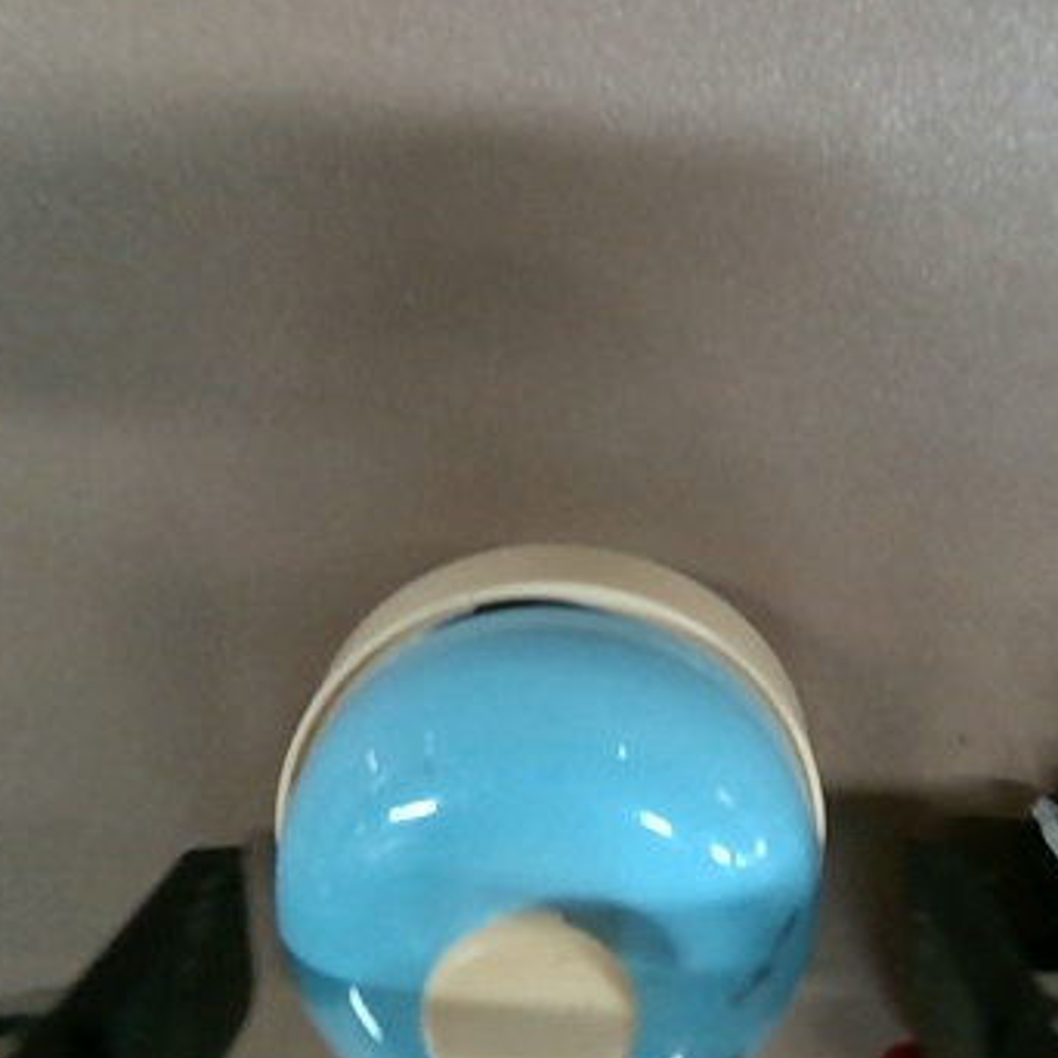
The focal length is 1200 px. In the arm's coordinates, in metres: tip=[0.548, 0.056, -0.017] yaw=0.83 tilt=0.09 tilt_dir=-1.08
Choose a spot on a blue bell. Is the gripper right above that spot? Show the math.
Blue bell: at (549, 880)
Going straight down, the gripper lands at: (575, 873)
Error right in the image ≈ 0.003 m
Error up in the image ≈ 0.032 m
Image right, in the arm's axes = (cos(yaw), sin(yaw)) = (cos(0.83), sin(0.83)) = (0.675, 0.738)
Image up, in the arm's axes = (-sin(yaw), cos(yaw)) = (-0.738, 0.675)
Move = error right × image right + error up × image up = 0.003 × (0.675, 0.738) + 0.032 × (-0.738, 0.675) = (-0.022, 0.024) m
Goal = tip + move = (0.548, 0.056) + (-0.022, 0.024) = (0.526, 0.080) m
Length of the move = √((-0.022)² + 0.024²) = 0.033 m
Lined up (within 0.02 m)? 0.033 ≥ 0.02, so no
